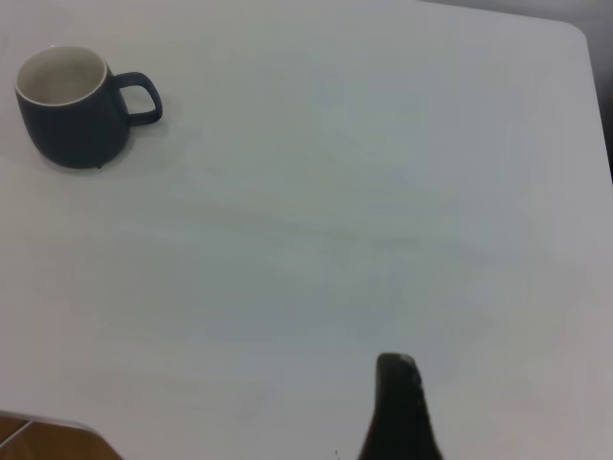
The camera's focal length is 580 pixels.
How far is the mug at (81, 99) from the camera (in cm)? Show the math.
True span ≈ 9.8 cm
Edge pixels: (32, 141), (111, 74)
Span in pixels = √((111 − 32)² + (141 − 74)²) = 104 px
Distance = focal length × true span ÷ span in pixels = 580 × 9.8 ÷ 104 = 54.7 cm
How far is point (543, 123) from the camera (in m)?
0.618
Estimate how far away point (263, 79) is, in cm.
63.6
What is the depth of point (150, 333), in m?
0.481
